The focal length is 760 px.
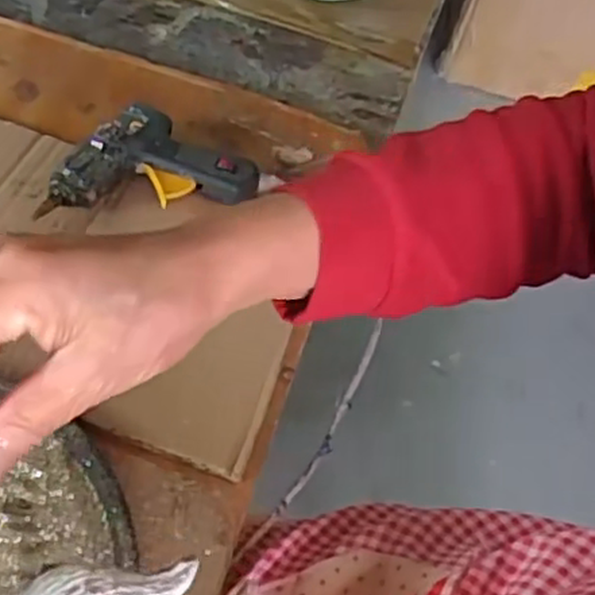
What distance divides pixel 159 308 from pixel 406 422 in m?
1.099

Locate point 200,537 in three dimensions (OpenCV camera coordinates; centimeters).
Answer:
(-5.0, 12.1, 38.2)

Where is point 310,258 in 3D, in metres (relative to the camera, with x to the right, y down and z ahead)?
(0.004, -0.016, 0.309)

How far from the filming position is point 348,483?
132.8 cm

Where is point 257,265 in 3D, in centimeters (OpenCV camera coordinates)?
(-1.6, -1.2, 29.1)

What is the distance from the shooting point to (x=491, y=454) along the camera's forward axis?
135.5 centimetres

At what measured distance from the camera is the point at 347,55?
72.6 cm

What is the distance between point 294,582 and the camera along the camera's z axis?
465 millimetres

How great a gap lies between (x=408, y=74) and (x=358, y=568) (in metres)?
0.470

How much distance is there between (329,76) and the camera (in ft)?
2.304

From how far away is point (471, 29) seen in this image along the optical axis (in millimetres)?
1846

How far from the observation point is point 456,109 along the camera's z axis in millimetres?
1976

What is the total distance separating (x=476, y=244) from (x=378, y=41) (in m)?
0.456

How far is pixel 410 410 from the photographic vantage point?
4.245 feet

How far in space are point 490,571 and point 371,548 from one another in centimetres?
7.0

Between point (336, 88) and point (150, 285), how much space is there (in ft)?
1.544

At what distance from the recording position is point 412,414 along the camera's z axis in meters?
1.313

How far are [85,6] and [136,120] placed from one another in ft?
0.811
